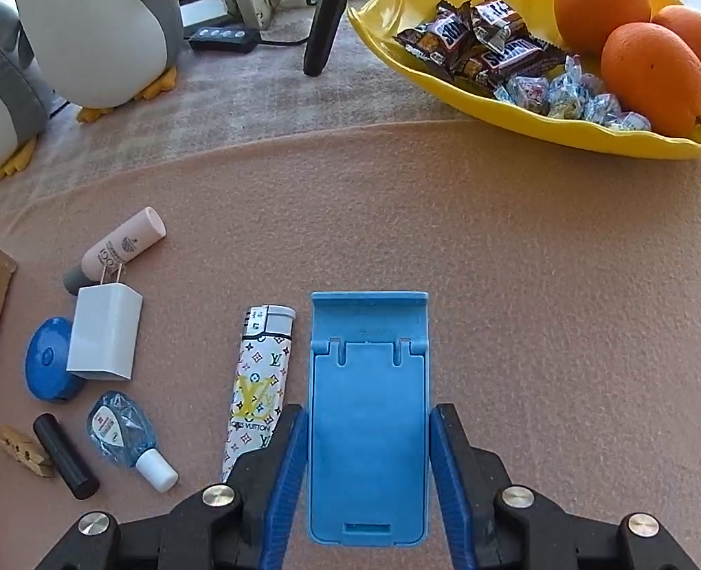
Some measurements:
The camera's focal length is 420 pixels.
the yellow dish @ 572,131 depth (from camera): 163 mm
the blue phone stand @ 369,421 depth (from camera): 118 mm
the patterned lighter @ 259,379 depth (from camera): 176 mm
